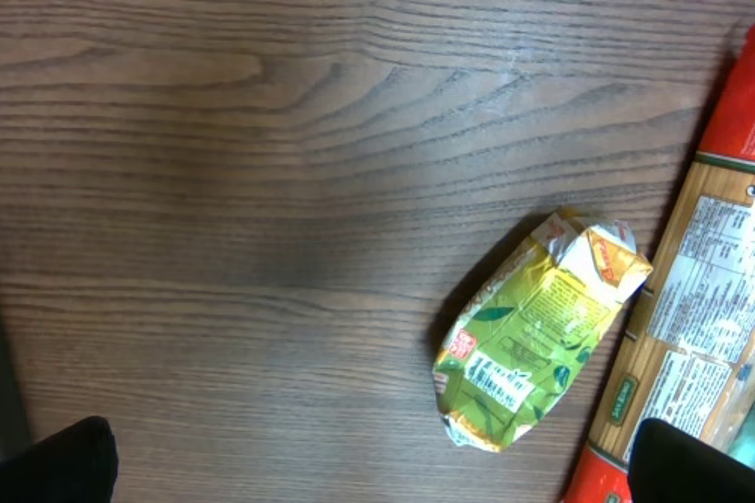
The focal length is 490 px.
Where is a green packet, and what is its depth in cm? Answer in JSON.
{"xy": [535, 318], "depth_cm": 24.4}
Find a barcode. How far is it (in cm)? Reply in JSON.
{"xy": [505, 384], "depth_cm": 26.2}
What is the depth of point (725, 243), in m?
0.245
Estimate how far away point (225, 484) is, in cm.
33.3
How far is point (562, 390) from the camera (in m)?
0.263
